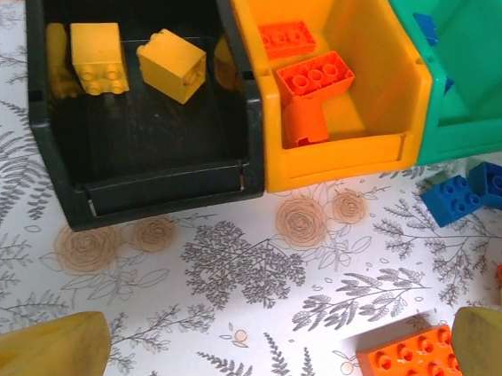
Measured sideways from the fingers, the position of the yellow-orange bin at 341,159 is 4.5cm to the right.
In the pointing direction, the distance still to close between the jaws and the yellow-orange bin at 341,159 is 16.0cm.
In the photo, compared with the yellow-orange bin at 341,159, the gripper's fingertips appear lower.
